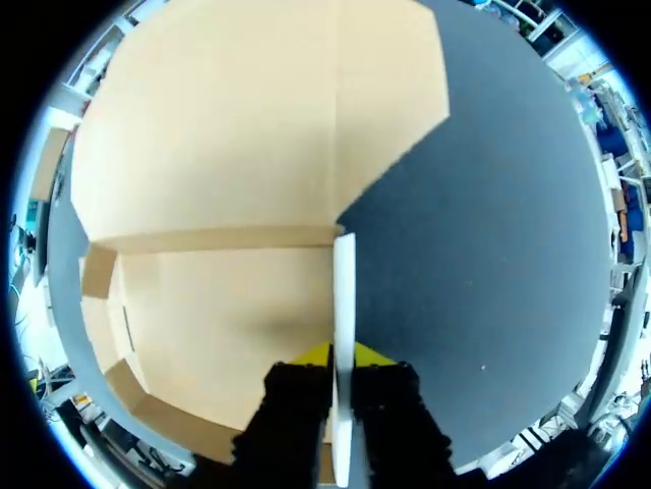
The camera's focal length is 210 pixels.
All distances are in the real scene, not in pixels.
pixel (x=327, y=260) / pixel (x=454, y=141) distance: 4 inches
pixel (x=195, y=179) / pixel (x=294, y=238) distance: 3 inches
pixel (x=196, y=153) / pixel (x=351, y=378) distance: 6 inches
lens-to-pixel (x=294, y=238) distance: 4 inches
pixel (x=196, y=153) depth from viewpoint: 4 inches
